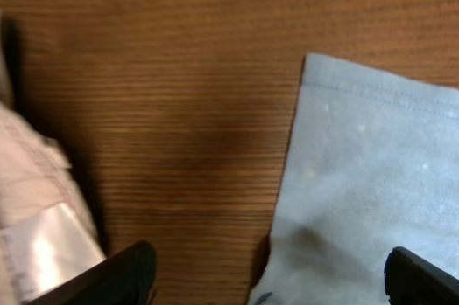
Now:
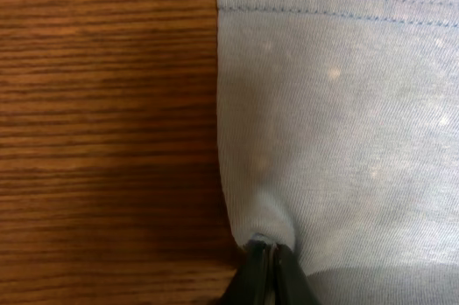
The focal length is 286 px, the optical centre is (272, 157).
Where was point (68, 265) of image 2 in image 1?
[166, 273]
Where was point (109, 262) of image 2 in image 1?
[192, 273]
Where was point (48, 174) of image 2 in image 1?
[163, 212]
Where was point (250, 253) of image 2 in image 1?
on the gripper
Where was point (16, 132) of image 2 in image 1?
[148, 186]
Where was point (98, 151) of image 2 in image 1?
[196, 200]
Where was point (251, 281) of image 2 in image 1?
on the gripper
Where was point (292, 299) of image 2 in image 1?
on the gripper
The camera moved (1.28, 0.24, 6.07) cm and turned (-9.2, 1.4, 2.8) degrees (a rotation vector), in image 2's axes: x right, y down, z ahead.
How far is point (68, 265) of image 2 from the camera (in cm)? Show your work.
Match in image 1: (166, 273)
Lens distortion: small
Without the rotation = (166, 273) rotated by (9.2, -1.4, -2.8) degrees = (168, 228)
Parallax in x = 168 - 68 = 100 px
Pixels from centre = 168 - 272 = -104 px
Depth = (focal length * move right - pixels from centre * move ahead) / parallax = (286 * 1.28 - (-104) * 6.07) / 100 = (366.08 - (-631.28)) / 100 = 997.36 / 100 = 10.0 cm
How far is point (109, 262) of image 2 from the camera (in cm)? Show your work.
Match in image 1: (192, 273)
Lens distortion: small
Without the rotation = (192, 273) rotated by (9.2, -1.4, -2.8) degrees = (193, 227)
Parallax in x = 193 - 109 = 84 px
Pixels from centre = 193 - 272 = -79 px
Depth = (focal length * move right - pixels from centre * move ahead) / parallax = (286 * 1.28 - (-79) * 6.07) / 84 = (366.08 - (-479.53)) / 84 = 845.61 / 84 = 10.1 cm
